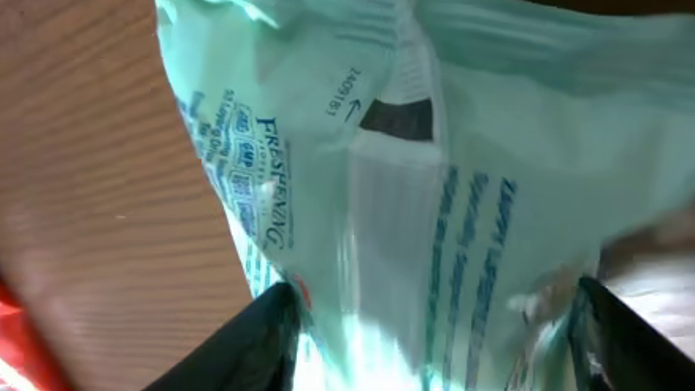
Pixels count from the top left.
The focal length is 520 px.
how far the crinkled pale-green plastic packet from gripper fingers
Give it in inches.
Answer:
1.7
